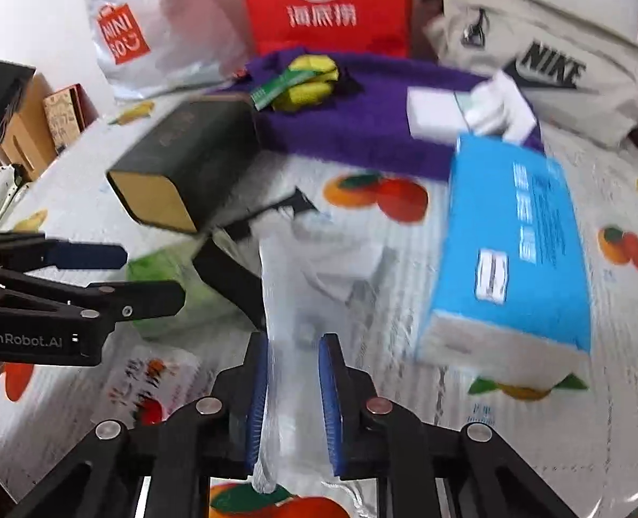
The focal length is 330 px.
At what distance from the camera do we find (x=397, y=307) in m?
0.196

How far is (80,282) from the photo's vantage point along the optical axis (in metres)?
0.220

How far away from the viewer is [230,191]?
0.892 feet

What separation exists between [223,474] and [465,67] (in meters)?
0.471

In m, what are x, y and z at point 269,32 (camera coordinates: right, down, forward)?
(-0.067, -0.337, 0.400)

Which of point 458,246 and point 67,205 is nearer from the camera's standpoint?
point 458,246

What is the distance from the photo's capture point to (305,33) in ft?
1.272

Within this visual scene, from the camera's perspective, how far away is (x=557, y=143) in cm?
30.3

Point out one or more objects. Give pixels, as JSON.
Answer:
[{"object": "white mesh bag", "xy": [302, 280]}]

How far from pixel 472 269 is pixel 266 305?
0.314ft

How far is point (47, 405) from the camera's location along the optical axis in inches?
6.10

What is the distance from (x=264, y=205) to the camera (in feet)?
0.846

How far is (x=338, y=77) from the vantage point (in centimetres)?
34.8

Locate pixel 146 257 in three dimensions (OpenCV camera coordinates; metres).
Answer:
(-0.115, -0.001, 0.198)

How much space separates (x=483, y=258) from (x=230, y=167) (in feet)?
0.670

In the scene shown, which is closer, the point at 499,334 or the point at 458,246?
the point at 499,334

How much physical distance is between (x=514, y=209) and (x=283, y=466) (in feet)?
0.589

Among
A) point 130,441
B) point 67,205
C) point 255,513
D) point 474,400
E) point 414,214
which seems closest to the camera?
point 130,441
